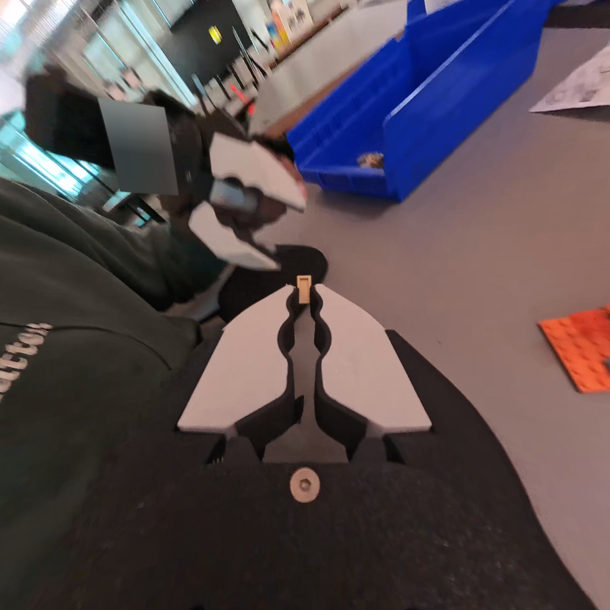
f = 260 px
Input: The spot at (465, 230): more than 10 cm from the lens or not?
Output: yes
